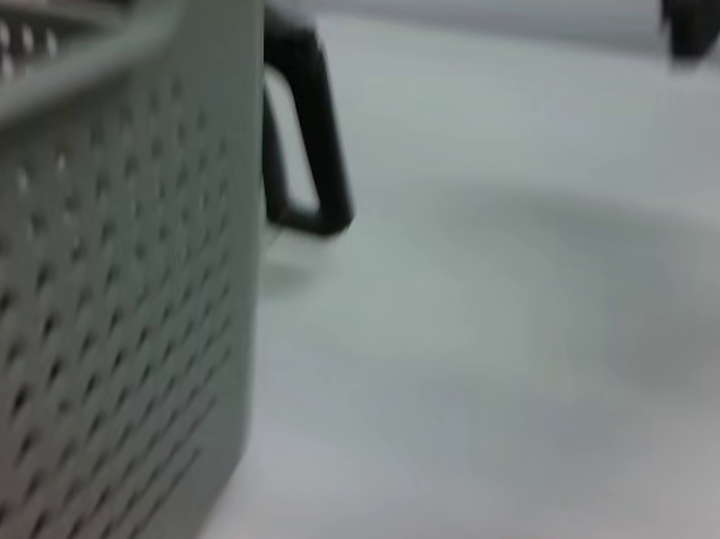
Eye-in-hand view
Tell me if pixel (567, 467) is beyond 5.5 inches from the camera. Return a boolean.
True

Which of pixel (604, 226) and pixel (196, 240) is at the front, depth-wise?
Pixel (196, 240)

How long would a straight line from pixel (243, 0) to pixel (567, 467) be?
~7.7 inches

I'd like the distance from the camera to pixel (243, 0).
~8.8 inches

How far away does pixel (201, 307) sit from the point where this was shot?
~9.5 inches

